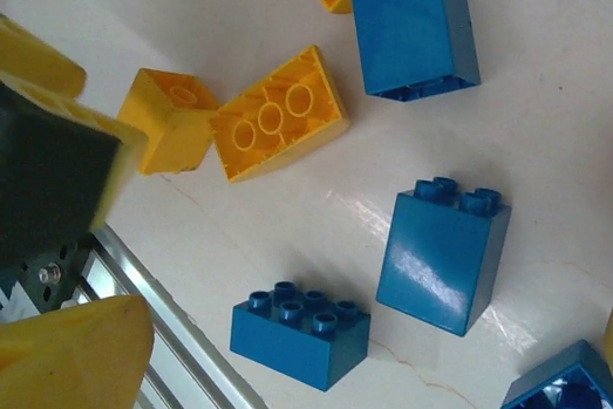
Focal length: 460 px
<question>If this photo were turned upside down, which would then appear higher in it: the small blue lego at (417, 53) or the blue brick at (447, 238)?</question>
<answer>the blue brick</answer>
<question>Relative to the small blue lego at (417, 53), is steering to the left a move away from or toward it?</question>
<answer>away from</answer>
